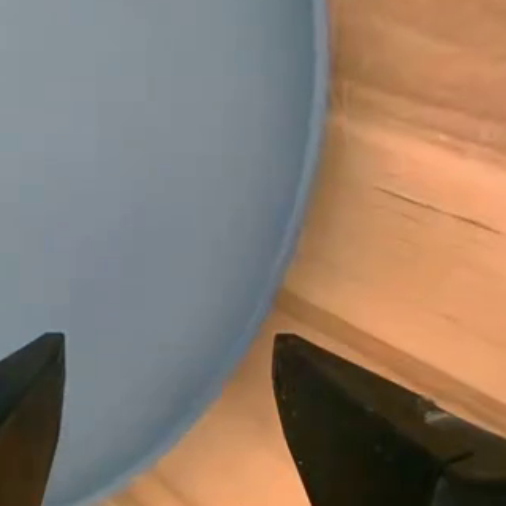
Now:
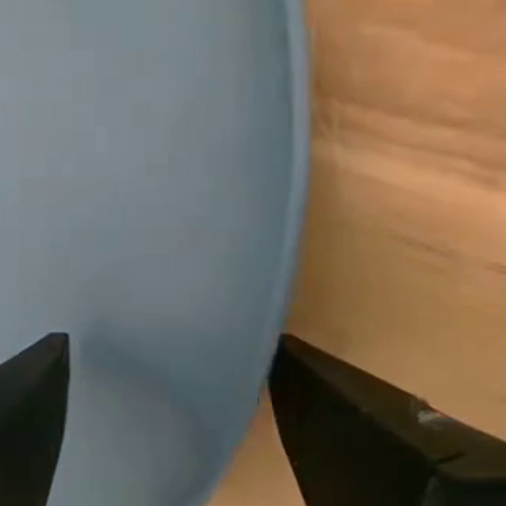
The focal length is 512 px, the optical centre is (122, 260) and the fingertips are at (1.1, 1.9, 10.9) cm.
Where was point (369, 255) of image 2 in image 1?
[363, 206]
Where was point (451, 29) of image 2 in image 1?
[443, 26]
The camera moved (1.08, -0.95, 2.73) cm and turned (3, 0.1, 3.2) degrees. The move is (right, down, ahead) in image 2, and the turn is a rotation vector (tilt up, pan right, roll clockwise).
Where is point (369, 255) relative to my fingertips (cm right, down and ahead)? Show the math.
Match in image 1: (363, 206)
Lens distortion: small
Corrected for the turn = (363, 206) rotated by (-3, -0.1, -3.2) degrees = (358, 220)
Shift in y = 220 - 255 = -35 px
Pixels from centre = 220 - 260 = -40 px
Depth = (focal length * move down - pixels from centre * move ahead) / shift = (512 * (-0.95) - (-40) * 2.73) / (-35) = (-486.4 - (-109.2)) / (-35) = -377.2 / (-35) = 10.8 cm
Right of the camera = (x - centre x) * depth / focal length = (369 - 122) * 10.8 / 512 = 5.2 cm
Down from the camera = (y - centre y) * depth / focal length = (255 - 260) * 10.8 / 512 = -0.1 cm
Offset = (right, down, depth) - fingertips = (5.2, -0.1, 10.8) - (1.1, 1.9, 10.9) = (4.1, -2.0, -0.1) cm
Between the fingers? no
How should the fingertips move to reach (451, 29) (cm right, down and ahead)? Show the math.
Match in image 1: (443, 26)
Lens distortion: small
Corrected for the turn = (443, 26) rotated by (-3, -0.1, -3.2) degrees = (422, 41)
Shift in x = 422 - 451 = -29 px
Pixels from centre = 422 - 122 = 300 px
Depth = (focal length * move right - pixels from centre * move ahead) / shift = (512 * 1.08 - 300 * 2.73) / (-29) = (552.96 - 819) / (-29) = -266.04 / (-29) = 9.2 cm
Right of the camera = (x - centre x) * depth / focal length = (451 - 122) * 9.2 / 512 = 5.9 cm
Down from the camera = (y - centre y) * depth / focal length = (29 - 260) * 9.2 / 512 = -4.2 cm
Offset = (right, down, depth) - fingertips = (5.9, -4.2, 9.2) - (1.1, 1.9, 10.9) = (4.8, -6.1, -1.7) cm
Between the fingers? no
